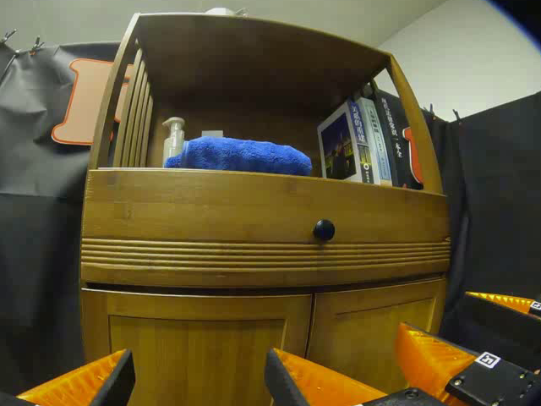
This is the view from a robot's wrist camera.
Prompt: I'd like the distance from the camera to the black knob at x=324, y=230.
Response: 300 mm

Prompt: Give me the range from the camera to point x=352, y=184.
Response: 334 mm

Prompt: Distance of the wooden shoe cabinet at x=253, y=207 from camera < 200 mm?
Response: no

Prompt: Of point x=401, y=227 and point x=102, y=162, which sits deeper in the scene?
Response: point x=401, y=227

Prompt: Which is farther from the spot the photo was taken from, point x=177, y=182 or point x=117, y=71?
Response: point x=117, y=71

Prompt: depth of the blue towel at x=240, y=155
Response: 339 mm

Prompt: For the log: distance between the black knob at x=324, y=230 and the wooden shoe cabinet at x=253, y=207?
Response: 85 mm

Prompt: What is the depth value of point x=147, y=34?
Response: 433 mm

